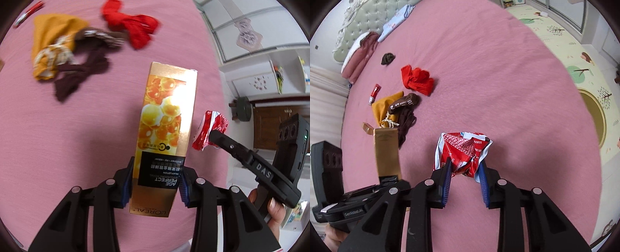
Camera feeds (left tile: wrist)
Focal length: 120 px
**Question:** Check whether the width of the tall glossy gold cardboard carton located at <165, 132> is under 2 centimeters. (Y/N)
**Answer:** N

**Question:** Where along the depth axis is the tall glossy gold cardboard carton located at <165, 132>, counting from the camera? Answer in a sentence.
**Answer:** The z-distance from the camera to the tall glossy gold cardboard carton located at <165, 132> is 0.079 meters.

